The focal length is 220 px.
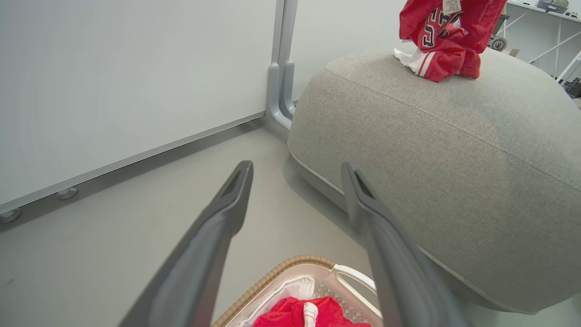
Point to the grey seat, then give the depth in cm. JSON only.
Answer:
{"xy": [431, 136], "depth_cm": 32.1}

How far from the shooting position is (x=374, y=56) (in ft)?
1.431

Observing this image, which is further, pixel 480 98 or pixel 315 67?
pixel 315 67

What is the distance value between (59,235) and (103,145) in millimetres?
178

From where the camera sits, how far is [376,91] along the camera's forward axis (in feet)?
1.213

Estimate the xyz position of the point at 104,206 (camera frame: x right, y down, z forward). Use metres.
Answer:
(-0.374, 0.101, 0.437)

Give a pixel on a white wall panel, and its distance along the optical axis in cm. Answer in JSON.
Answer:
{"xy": [113, 90], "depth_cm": 39.0}

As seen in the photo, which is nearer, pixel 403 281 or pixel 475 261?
pixel 403 281

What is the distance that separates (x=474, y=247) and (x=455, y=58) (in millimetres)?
289

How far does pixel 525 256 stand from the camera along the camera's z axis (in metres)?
0.268

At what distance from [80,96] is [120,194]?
0.694ft

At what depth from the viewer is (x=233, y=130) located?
2.359 feet

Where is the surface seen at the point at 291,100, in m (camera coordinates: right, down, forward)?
(0.005, -0.187, 0.740)

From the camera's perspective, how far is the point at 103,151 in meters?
0.433

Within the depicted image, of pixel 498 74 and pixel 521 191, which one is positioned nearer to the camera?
pixel 521 191

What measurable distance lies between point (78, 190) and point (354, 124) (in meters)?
0.574

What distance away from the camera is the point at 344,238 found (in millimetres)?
486

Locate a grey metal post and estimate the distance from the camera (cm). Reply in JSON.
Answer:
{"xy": [277, 68], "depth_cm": 64.4}

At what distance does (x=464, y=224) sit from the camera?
1.005ft

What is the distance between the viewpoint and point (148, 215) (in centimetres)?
44.3
